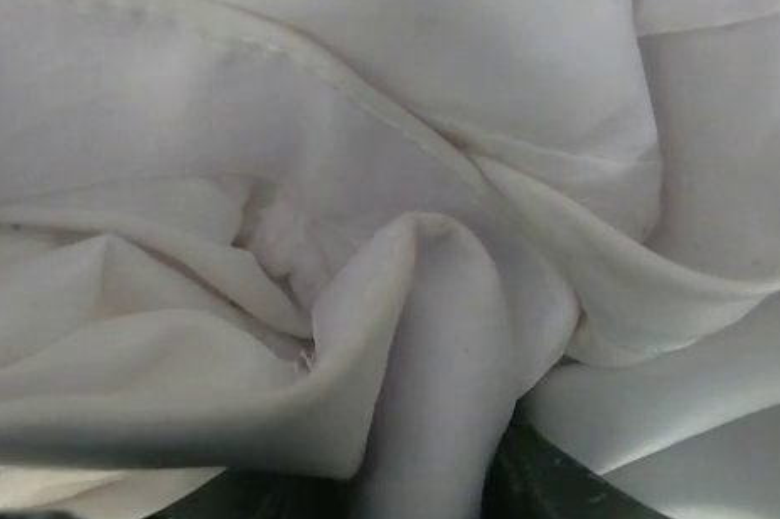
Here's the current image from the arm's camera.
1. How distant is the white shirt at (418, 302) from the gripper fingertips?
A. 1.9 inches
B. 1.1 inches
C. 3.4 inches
A. 1.9 inches
